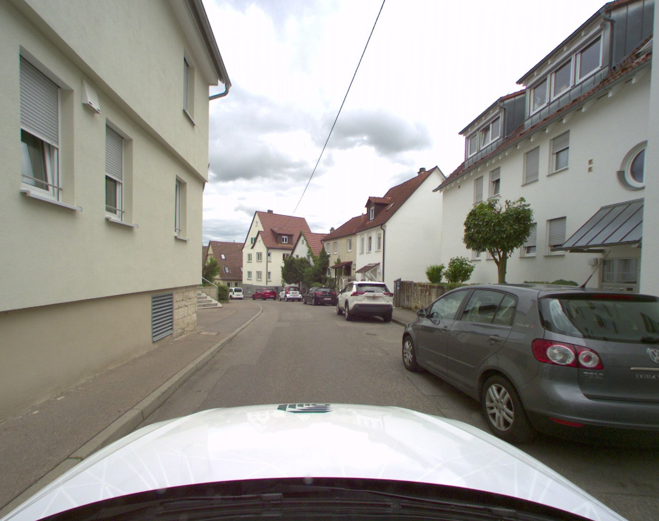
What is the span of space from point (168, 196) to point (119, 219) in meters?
2.18

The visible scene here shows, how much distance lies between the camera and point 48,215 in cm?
343

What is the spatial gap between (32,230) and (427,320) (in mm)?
5277

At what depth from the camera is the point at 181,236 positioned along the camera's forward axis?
807 centimetres

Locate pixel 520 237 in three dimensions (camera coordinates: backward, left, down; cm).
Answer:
(-1096, -597, -68)

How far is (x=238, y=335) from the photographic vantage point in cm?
890

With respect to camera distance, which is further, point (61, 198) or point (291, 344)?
point (291, 344)

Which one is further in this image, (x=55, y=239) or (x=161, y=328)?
(x=161, y=328)

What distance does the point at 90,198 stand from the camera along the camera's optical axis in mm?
4207

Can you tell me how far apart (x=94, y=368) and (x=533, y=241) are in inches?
556

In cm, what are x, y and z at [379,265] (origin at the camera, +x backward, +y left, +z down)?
(-2484, -359, 39)

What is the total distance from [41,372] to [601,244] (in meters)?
11.3

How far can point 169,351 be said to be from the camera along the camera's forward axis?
6.09 m

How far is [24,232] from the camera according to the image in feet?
10.1

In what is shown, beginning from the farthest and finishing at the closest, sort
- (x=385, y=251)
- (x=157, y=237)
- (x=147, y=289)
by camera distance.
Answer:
(x=385, y=251)
(x=157, y=237)
(x=147, y=289)

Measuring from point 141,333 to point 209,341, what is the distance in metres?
1.81

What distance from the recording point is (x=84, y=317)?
4060 millimetres

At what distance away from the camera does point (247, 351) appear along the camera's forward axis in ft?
22.6

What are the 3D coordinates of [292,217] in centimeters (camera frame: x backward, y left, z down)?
(-5562, 662, -714)

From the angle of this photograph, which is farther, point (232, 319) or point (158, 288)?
point (232, 319)

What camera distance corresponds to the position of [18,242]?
300 cm

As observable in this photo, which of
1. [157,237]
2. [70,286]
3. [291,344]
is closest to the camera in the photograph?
[70,286]

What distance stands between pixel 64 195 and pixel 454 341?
17.5ft
